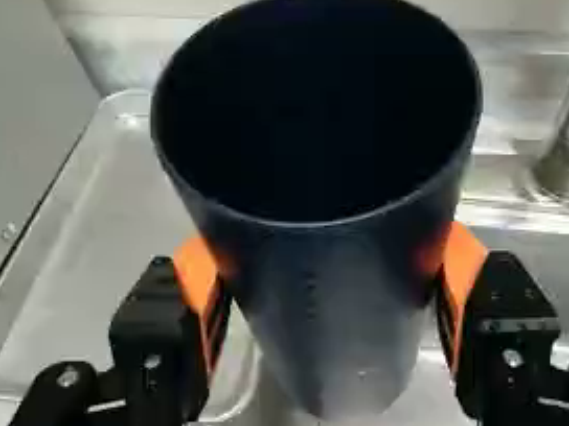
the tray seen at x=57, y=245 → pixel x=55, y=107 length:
13 centimeters
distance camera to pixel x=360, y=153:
17 centimeters
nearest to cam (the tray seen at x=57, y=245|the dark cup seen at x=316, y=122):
the dark cup
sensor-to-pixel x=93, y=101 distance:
55 centimeters
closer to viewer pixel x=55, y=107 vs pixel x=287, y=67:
pixel x=287, y=67
